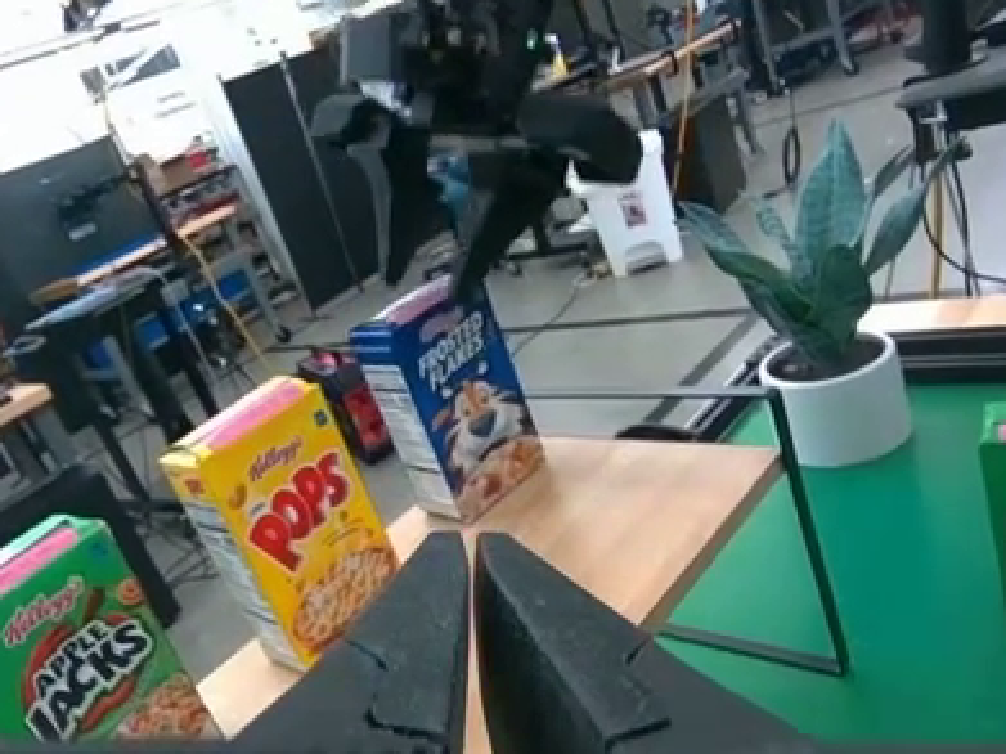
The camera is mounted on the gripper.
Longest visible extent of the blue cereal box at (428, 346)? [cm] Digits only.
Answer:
12.8
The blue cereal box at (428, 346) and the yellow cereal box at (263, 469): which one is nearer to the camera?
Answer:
yellow cereal box
